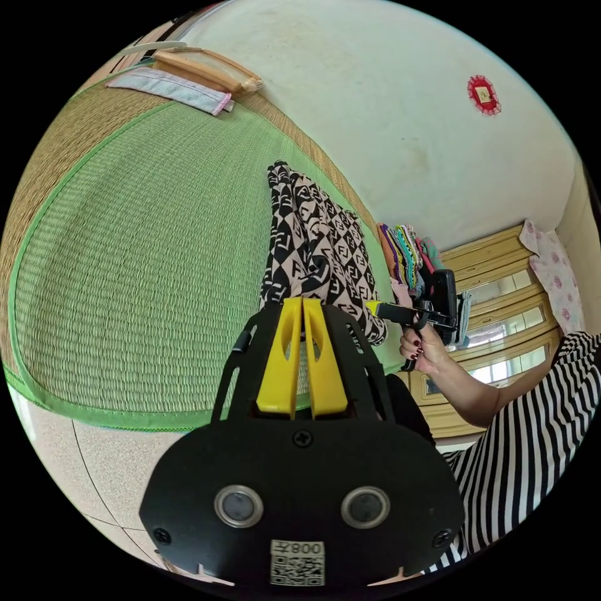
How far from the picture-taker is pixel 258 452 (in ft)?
0.140

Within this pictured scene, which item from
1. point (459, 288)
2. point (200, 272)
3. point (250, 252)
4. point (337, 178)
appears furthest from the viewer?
point (459, 288)

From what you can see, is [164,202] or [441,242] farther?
[441,242]

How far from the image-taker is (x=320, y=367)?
0.077 m

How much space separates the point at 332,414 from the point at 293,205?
9.29 inches

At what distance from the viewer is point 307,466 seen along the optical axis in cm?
4.0

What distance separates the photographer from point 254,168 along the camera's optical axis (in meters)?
0.246

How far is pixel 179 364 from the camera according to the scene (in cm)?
11.2

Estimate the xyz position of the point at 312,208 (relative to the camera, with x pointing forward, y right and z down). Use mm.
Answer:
(227, 14, -139)

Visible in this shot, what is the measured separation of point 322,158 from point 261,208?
58.2cm

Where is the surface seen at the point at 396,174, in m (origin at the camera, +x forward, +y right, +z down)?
(0.712, 0.502, -0.709)

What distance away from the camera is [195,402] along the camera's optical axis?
0.364 ft

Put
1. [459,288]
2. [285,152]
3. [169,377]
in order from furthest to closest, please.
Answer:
[459,288]
[285,152]
[169,377]

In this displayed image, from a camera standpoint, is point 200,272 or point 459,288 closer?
point 200,272

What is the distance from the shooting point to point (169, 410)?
0.308ft

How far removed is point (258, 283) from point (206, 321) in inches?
3.06

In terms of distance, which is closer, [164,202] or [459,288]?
[164,202]

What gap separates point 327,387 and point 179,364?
11.4cm

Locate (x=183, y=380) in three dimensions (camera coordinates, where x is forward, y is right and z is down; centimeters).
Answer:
(11.0, -9.1, 5.6)

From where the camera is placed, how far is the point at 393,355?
532 mm

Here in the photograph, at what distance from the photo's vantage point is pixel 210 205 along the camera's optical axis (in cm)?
16.8

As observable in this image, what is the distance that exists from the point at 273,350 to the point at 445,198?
4.537 ft

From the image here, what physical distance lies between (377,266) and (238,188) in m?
0.657
